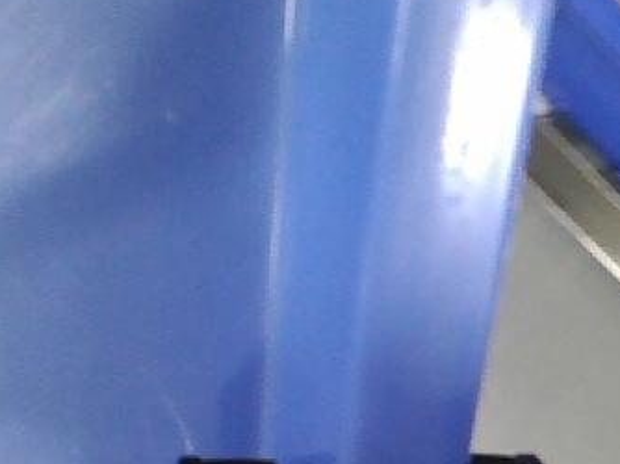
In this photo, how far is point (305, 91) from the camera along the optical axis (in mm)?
131

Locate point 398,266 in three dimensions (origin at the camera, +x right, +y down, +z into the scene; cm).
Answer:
(0.9, 0.3, 9.0)

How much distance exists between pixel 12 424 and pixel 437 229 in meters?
0.090

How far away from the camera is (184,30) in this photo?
0.460 feet

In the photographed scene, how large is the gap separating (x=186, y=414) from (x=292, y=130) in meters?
0.051

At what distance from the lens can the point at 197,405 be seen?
0.154 metres

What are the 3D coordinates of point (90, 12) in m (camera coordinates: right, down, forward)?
(-0.032, -0.032, 0.139)

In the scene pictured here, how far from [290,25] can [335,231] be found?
4.2cm

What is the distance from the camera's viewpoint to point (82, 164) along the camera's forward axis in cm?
14.4

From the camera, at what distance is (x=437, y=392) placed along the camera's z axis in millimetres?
93

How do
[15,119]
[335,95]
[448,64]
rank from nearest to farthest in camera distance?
[448,64]
[335,95]
[15,119]

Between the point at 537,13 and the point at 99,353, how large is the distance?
0.095 metres

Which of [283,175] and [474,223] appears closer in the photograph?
[474,223]

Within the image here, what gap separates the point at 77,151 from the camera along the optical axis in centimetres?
14.3

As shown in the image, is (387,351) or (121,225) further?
(121,225)

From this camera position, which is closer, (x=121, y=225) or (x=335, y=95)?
(x=335, y=95)

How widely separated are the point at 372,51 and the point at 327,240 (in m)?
0.028

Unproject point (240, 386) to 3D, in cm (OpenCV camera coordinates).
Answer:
(-1.2, 2.6, 15.3)

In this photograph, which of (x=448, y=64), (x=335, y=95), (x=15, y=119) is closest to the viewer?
(x=448, y=64)

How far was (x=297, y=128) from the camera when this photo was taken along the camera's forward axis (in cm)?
13.6

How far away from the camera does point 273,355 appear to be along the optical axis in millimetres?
148

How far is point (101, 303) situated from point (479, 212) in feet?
0.262

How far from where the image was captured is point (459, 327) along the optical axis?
92mm
